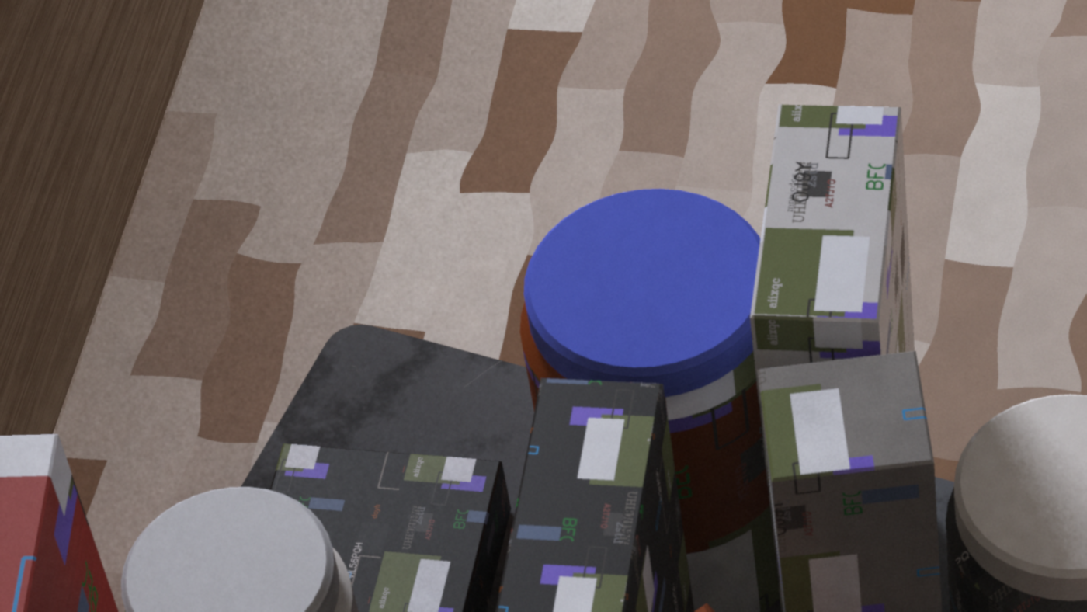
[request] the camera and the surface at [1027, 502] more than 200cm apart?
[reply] no
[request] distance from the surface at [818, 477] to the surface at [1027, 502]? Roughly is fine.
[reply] That's roughly 11cm.
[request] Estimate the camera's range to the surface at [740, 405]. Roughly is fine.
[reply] Maybe 113cm.
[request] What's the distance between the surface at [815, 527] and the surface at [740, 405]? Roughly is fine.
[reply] Somewhere around 11cm.
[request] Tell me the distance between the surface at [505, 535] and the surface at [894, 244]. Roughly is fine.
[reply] I'd say 22cm.
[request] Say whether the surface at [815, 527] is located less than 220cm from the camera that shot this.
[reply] yes
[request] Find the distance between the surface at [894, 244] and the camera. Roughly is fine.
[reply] Around 109cm.
